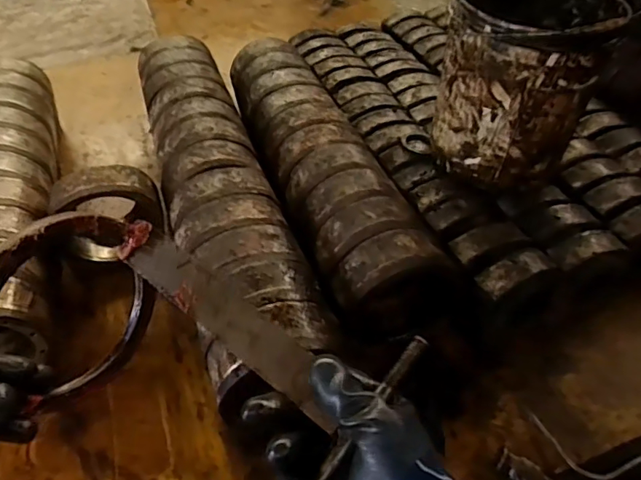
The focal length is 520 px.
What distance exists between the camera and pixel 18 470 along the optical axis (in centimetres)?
85.8

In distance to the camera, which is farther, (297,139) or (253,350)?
(297,139)

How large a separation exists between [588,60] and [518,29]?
124 mm

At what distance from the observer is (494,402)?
3.177 ft

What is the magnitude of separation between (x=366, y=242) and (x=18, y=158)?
768 millimetres

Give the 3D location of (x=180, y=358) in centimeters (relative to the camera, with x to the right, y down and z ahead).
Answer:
(-27.5, 23.2, 101.2)

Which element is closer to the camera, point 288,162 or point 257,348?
point 257,348

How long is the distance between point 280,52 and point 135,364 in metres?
0.870

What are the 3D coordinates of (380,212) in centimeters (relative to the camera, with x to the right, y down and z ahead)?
(11.0, -5.1, 94.9)

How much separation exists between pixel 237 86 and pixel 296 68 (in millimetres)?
196

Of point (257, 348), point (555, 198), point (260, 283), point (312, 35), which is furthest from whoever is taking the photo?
point (312, 35)

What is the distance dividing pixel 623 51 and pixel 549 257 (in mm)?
755

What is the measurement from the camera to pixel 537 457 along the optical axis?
0.920 metres

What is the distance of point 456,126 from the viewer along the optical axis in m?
1.021

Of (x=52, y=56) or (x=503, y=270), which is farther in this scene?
(x=52, y=56)

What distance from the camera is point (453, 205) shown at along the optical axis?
1048 millimetres

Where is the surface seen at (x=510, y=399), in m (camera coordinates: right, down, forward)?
(0.351, 0.294, 0.973)

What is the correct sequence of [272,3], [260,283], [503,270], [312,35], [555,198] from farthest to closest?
[272,3], [312,35], [555,198], [503,270], [260,283]

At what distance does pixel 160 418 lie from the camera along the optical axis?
0.930 metres

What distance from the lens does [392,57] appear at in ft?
4.875

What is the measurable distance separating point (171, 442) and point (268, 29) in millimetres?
1616

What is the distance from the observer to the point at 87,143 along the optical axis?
148.4 centimetres

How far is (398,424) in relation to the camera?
327 mm
